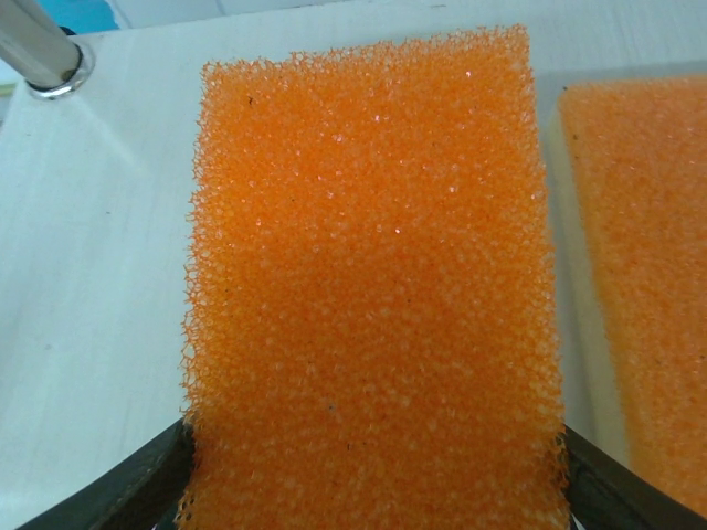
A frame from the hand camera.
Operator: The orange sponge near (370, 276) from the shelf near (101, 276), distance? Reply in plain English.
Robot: About 11.2 centimetres.
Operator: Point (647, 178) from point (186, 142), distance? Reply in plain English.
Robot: About 14.9 centimetres.
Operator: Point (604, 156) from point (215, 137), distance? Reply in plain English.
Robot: About 9.7 centimetres.
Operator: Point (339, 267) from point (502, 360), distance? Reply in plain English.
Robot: About 3.2 centimetres.
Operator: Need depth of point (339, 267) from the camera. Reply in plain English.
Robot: 7.8 centimetres or so.
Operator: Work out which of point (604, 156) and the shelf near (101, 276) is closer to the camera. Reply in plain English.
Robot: Point (604, 156) is nearer the lens.
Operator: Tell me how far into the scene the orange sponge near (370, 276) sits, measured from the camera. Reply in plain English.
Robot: About 7.7 centimetres from the camera.
